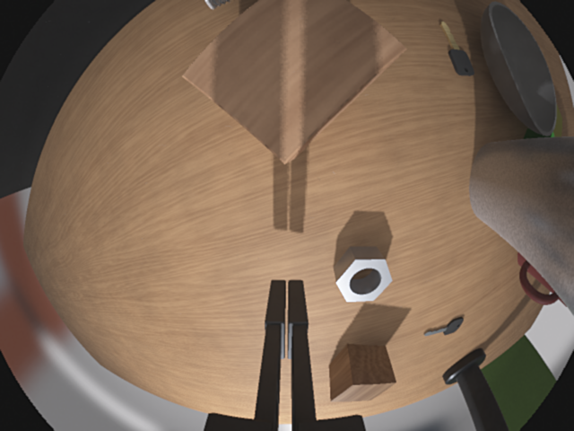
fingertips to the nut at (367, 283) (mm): 57
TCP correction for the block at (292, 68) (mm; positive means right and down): (2, -94)
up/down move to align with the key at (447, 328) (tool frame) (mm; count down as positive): 82
